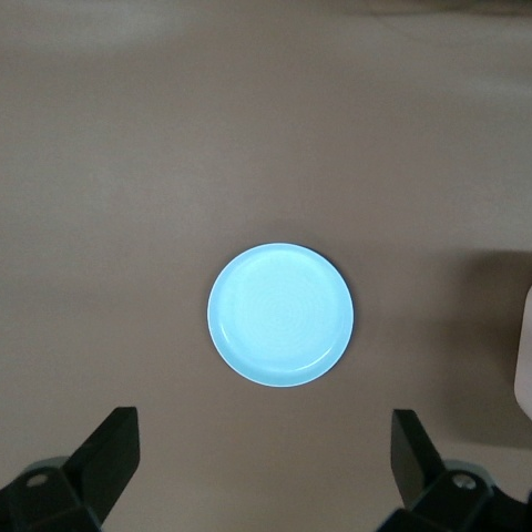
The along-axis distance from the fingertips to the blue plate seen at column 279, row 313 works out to 394 millimetres.
